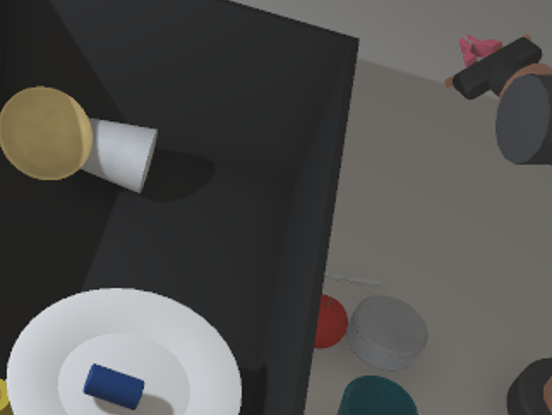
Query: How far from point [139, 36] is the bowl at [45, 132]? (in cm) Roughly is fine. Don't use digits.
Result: Fifteen centimetres.
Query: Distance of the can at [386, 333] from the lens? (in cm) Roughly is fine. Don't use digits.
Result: Ninety-nine centimetres.
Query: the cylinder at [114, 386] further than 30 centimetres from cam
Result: Yes.
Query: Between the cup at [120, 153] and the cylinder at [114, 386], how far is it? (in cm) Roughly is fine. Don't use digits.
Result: Thirty-six centimetres.
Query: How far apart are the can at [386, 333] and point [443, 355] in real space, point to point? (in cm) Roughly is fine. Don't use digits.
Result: Nine centimetres.
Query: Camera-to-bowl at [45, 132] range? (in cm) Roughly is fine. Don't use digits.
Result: One hundred two centimetres.
